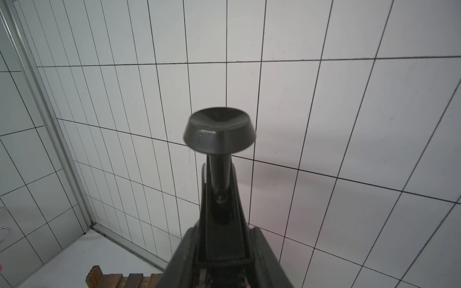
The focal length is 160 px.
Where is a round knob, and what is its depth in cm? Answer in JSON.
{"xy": [220, 130], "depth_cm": 7.1}
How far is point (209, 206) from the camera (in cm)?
9.2
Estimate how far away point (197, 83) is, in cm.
30.1
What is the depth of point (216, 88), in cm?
29.0
